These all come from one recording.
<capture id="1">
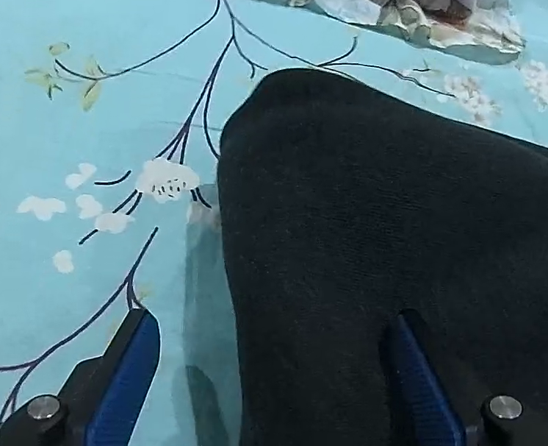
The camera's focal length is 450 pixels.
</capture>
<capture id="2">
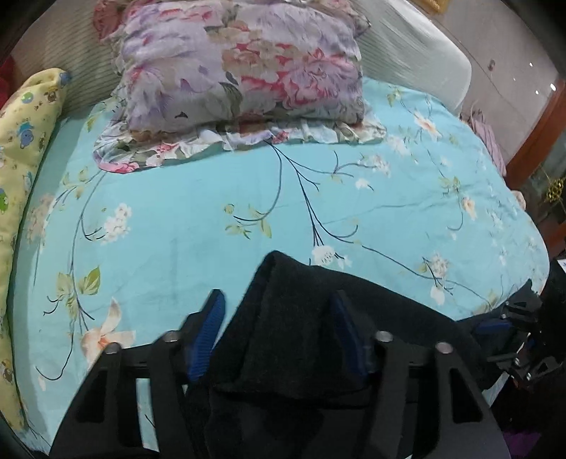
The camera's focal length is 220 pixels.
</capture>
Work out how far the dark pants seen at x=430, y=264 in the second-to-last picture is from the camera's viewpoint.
~12.9cm
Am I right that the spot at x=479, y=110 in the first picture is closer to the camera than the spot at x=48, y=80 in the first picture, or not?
No
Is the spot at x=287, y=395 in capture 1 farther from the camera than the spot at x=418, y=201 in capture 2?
No
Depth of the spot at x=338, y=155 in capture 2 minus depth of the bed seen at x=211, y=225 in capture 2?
~9.1cm
